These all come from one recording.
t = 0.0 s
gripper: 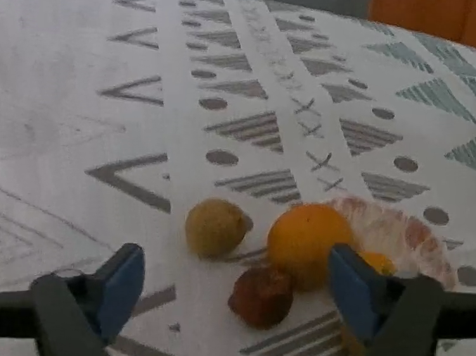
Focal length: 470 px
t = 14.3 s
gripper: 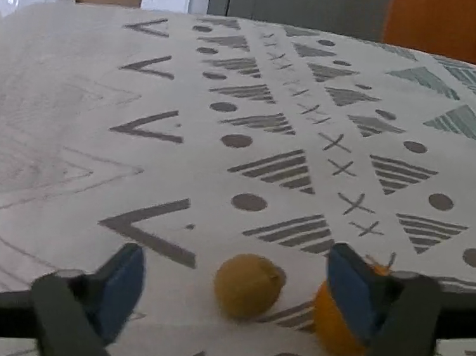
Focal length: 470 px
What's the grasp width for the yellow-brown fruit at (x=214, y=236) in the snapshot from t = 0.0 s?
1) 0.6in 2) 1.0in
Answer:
2
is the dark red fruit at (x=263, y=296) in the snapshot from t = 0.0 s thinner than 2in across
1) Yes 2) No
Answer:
1
